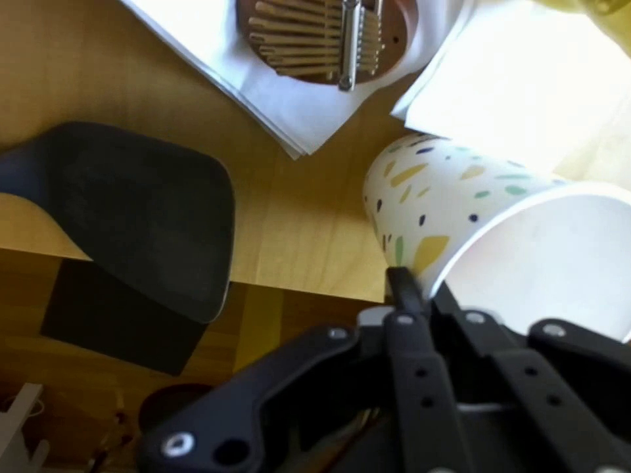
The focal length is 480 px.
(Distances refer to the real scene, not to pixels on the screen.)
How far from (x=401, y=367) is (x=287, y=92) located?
160mm

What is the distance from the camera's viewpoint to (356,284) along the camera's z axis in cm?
29.8

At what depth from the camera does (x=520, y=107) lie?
0.744 feet

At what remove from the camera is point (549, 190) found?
0.466 ft

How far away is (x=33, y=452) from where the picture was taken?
1.622m

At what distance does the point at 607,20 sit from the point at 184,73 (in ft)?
0.559

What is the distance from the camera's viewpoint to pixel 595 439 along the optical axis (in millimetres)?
75

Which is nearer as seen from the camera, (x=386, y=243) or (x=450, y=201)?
(x=450, y=201)

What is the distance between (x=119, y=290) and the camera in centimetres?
126.1

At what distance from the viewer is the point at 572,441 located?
0.246ft

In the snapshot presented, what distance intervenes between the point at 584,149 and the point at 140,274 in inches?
9.29

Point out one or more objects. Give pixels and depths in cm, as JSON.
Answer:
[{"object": "speckled paper cup", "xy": [414, 190], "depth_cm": 18.9}, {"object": "thumb piano", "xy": [293, 46], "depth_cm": 19.5}]

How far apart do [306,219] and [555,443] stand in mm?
205

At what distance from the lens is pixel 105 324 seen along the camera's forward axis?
132.7cm

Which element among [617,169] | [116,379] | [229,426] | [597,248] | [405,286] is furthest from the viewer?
[116,379]

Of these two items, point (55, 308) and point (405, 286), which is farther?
point (55, 308)

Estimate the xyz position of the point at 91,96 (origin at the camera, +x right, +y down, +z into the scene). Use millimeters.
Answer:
(-105, -66, 229)

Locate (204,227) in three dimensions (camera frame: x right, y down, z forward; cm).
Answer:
(-5.0, -0.4, 22.1)
